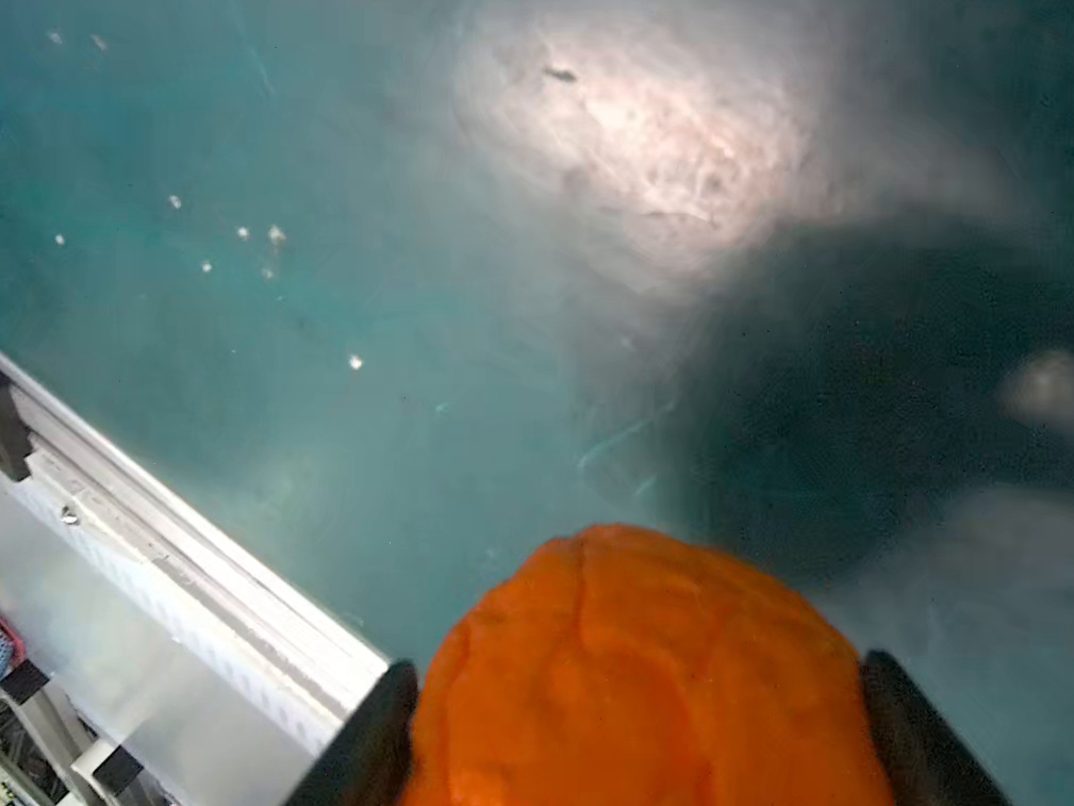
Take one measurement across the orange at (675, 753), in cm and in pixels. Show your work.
Physical size: about 4.9 cm
Edges: (413, 753), (874, 753)
Apparent size = 874 - 413 = 461 px
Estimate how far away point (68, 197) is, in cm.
19.5
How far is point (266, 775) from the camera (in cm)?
40.1
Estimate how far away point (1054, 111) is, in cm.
7.8
